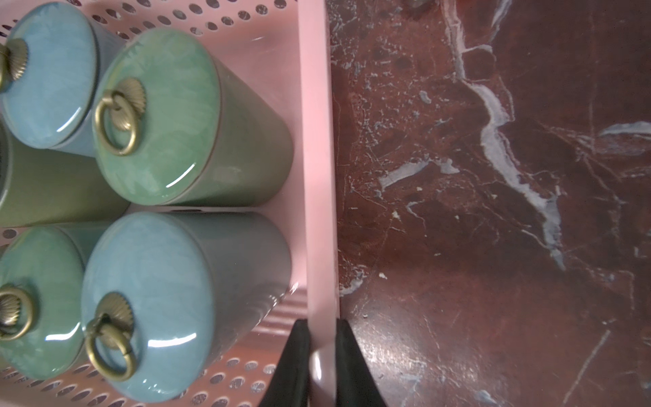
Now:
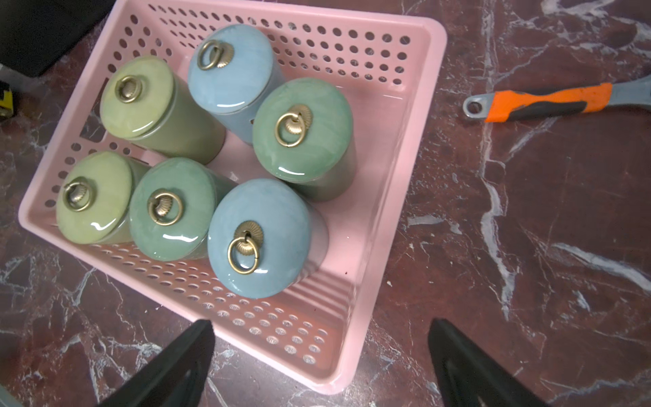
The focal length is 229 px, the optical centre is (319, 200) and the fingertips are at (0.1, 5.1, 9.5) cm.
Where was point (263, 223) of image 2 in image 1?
[128, 290]
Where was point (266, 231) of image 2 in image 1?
[135, 302]
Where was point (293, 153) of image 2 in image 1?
[142, 160]
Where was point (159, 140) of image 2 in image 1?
[22, 211]
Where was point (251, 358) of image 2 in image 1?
out of view
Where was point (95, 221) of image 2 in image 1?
out of view
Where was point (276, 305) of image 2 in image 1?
[248, 356]
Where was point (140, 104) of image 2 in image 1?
out of view
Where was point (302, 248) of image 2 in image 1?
[200, 306]
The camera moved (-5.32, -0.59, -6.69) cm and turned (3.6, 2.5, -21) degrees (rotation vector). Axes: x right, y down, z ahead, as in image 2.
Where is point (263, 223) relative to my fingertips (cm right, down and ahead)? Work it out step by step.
In image 1: (128, 290)
Lens distortion: small
Corrected for the turn = (128, 290) rotated by (-3.6, -2.5, 21) degrees = (83, 229)
Shift in x = 83 - 263 = -180 px
Pixels from centre = 83 - 319 = -236 px
Depth = (focal length · move right - pixels from centre · move ahead) / shift = (229 · (-5.32) - (-236) · (-6.69)) / (-180) = (-1218.28 - 1578.84) / (-180) = -2797.12 / (-180) = 15.5 cm
Right of the camera = (x - centre x) · depth / focal length = (263 - 319) · 15.5 / 229 = -3.8 cm
Down from the camera = (y - centre y) · depth / focal length = (223 - 200) · 15.5 / 229 = 1.6 cm
Offset = (right, down, depth) - fingertips = (-3.8, 1.6, 15.5) - (0.1, 5.1, 9.5) = (-3.9, -3.5, 6.0) cm
Between the fingers? no
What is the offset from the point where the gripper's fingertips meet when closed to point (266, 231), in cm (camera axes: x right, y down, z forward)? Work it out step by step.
In image 1: (135, 302)
Lens distortion: small
Corrected for the turn = (135, 302) rotated by (-3.6, -2.5, 21) degrees = (85, 244)
Shift in x = 85 - 266 = -181 px
Pixels from centre = 85 - 319 = -234 px
Depth = (focal length · move right - pixels from centre · move ahead) / shift = (229 · (-5.32) - (-234) · (-6.69)) / (-181) = (-1218.28 - 1565.46) / (-181) = -2783.74 / (-181) = 15.4 cm
Right of the camera = (x - centre x) · depth / focal length = (266 - 319) · 15.4 / 229 = -3.6 cm
Down from the camera = (y - centre y) · depth / focal length = (231 - 200) · 15.4 / 229 = 2.1 cm
Offset = (right, down, depth) - fingertips = (-3.6, 2.1, 15.4) - (0.1, 5.1, 9.5) = (-3.7, -3.0, 5.9) cm
Between the fingers? no
